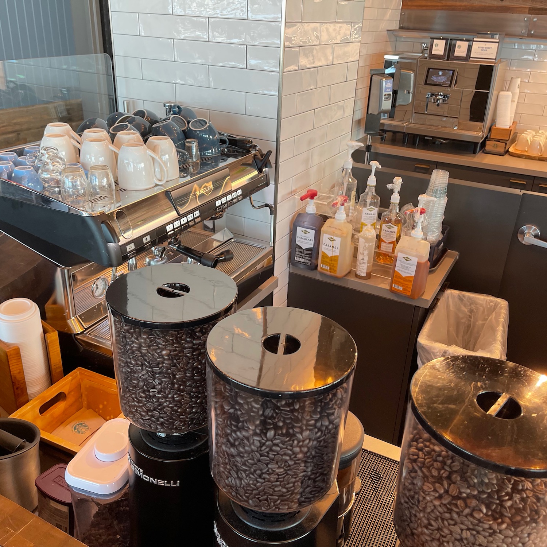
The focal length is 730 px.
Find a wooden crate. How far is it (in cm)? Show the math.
Location: (70, 404)
Opposite edges: (10, 416), (115, 384)
Apparent size = sqrt((115 - 10)**2 + (416 - 384)**2) = 110 px
Actual size ~ 24.7 cm
Distance from the camera = focal length * actual size / apparent size = 730 * 24.7 / 110 = 163.9 cm
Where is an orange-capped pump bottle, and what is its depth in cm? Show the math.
Location: (411, 262)
Opposite edges: (406, 295), (420, 208)
Apparent size = sqrt((420 - 406)**2 + (295 - 208)**2) = 88 px
Actual size ~ 25.6 cm
Distance from the camera = focal length * actual size / apparent size = 730 * 25.6 / 88 = 212.4 cm
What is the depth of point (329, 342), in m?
1.075
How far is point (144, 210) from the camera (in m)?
1.651
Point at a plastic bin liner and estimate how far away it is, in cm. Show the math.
Location: (464, 327)
Opposite edges: (418, 340), (508, 315)
Apparent size = sqrt((508 - 418)**2 + (340 - 315)**2) = 93 px
Actual size ~ 30.8 cm
Distance from the camera = focal length * actual size / apparent size = 730 * 30.8 / 93 = 241.8 cm
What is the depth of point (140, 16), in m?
2.219
